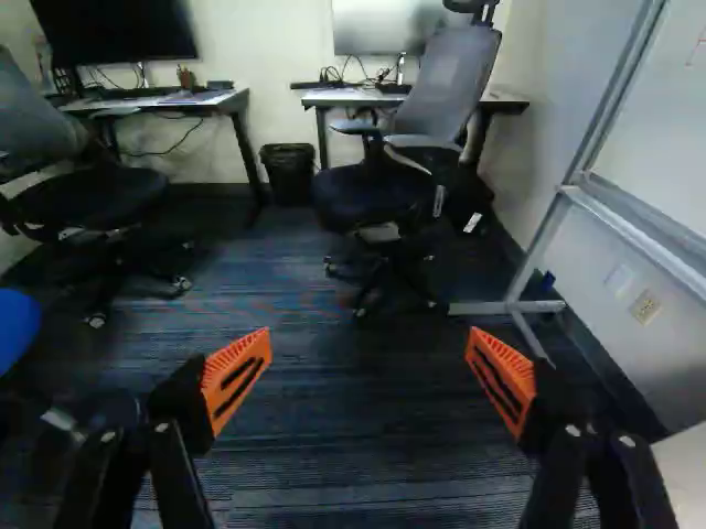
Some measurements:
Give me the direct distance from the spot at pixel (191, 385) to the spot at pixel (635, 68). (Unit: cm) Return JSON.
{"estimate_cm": 103.5}
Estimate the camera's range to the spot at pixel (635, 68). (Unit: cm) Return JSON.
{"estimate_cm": 59.8}
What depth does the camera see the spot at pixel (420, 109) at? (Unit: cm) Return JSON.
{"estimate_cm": 101.0}
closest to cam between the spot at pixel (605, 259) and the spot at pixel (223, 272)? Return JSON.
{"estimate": "spot at pixel (605, 259)"}
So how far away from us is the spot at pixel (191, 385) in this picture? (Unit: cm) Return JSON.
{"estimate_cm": 12.1}
